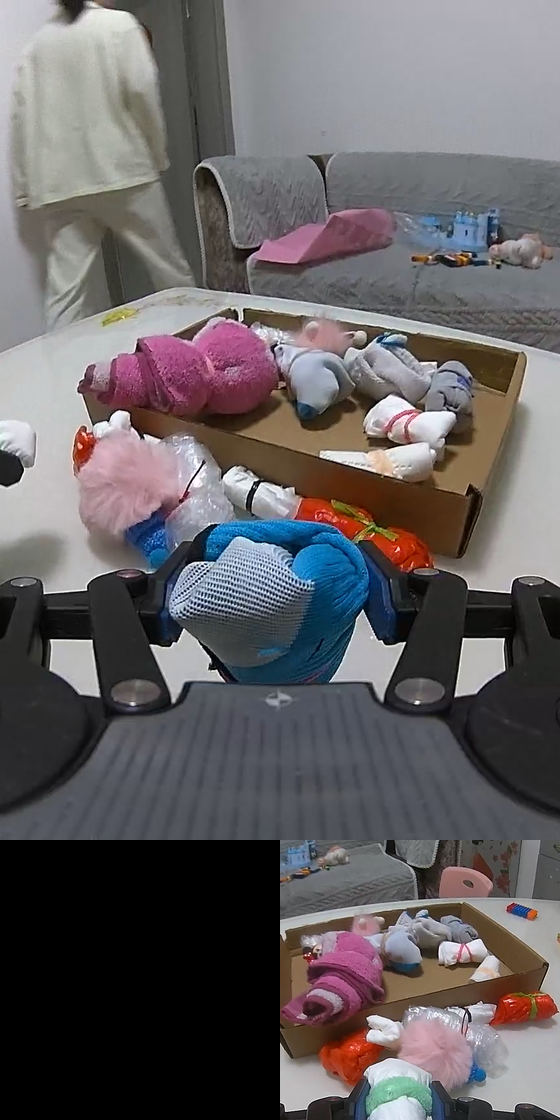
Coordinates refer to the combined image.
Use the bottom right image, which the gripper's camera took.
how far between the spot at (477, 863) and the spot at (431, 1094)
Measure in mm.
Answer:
That's roughly 1572 millimetres.
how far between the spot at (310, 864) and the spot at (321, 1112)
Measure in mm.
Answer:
That's roughly 1529 millimetres.
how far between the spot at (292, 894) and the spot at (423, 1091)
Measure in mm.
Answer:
That's roughly 1184 millimetres.
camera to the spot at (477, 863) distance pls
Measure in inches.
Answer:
Looks like 58.0 inches.
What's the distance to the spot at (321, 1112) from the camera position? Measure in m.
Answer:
Its depth is about 0.084 metres.
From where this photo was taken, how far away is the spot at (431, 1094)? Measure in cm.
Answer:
The depth is 12.4 centimetres.
